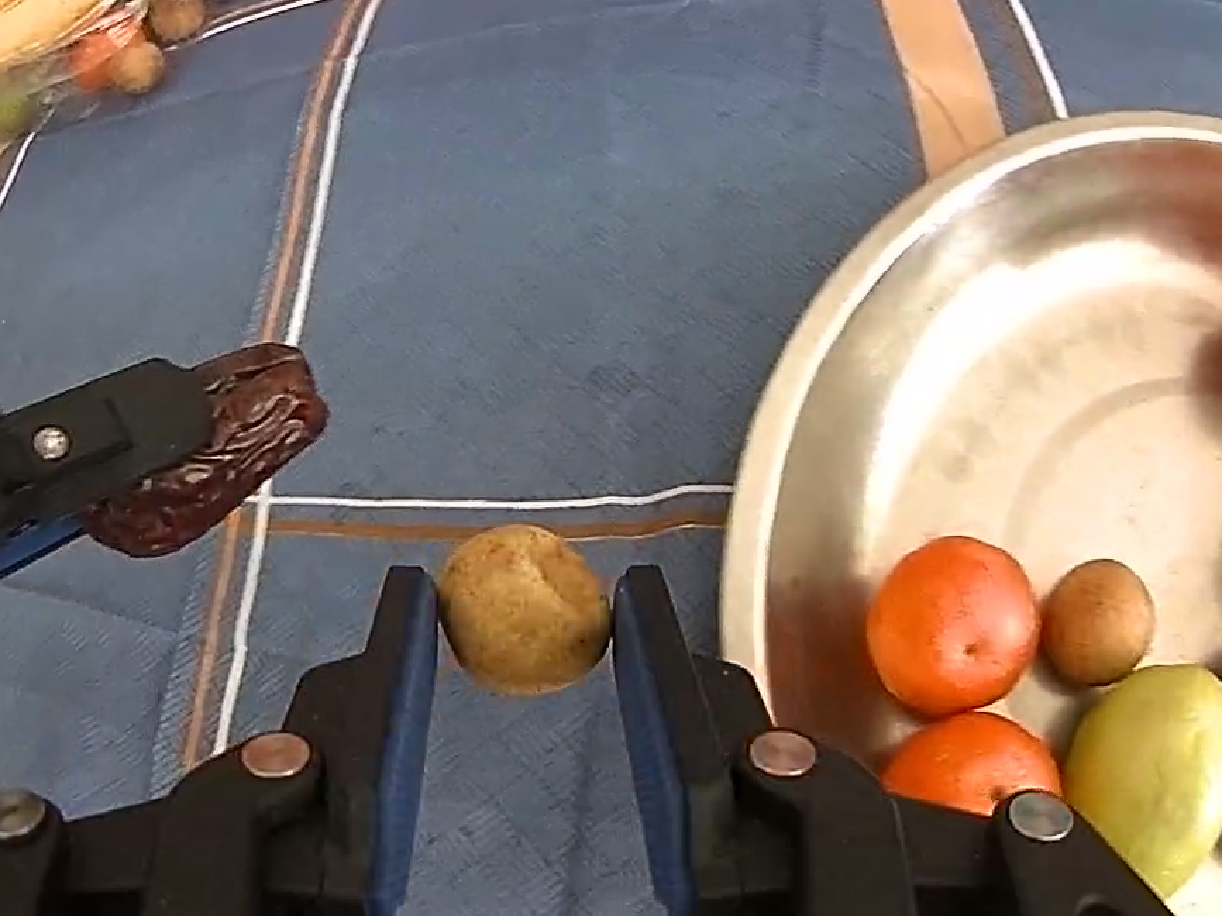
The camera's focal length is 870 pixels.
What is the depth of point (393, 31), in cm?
31.5
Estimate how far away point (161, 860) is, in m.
0.062
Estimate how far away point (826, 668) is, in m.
0.163
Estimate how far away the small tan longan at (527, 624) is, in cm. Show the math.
Actual size: about 2.5 cm
Edges: (510, 527), (540, 693)
Apparent size = sqrt((540 - 510)^2 + (693 - 527)^2) = 169 px
Depth = focal length * actual size / apparent size = 870 * 2.5 / 169 = 12.9 cm
